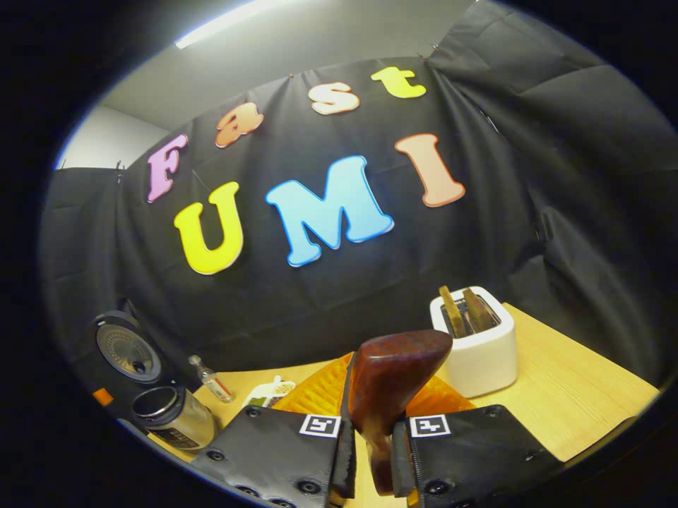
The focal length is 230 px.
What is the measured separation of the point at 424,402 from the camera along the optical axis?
7.4 cm

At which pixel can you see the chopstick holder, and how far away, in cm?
[482,353], 24.5 cm

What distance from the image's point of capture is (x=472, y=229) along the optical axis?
674 millimetres

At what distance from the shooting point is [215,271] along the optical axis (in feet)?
2.382

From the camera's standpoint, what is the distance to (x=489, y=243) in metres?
0.666

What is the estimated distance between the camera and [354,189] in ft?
2.290

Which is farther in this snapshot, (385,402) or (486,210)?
(486,210)

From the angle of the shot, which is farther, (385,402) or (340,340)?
(340,340)

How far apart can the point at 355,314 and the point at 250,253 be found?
41.6 centimetres

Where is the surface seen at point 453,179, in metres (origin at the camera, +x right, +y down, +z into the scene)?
(0.388, -0.301, 0.675)

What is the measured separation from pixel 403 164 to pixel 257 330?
0.823 m

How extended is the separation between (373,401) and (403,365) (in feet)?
0.071

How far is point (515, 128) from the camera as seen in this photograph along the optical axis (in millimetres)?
497

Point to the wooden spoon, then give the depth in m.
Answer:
(387, 382), 0.058 m

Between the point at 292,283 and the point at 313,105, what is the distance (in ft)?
2.567

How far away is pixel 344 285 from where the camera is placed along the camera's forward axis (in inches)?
27.64

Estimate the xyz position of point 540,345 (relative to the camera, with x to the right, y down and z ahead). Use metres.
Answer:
(0.416, 0.223, 0.297)

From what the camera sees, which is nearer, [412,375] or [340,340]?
[412,375]

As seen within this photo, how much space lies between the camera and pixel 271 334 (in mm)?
726

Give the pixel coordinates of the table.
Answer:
[578,395]
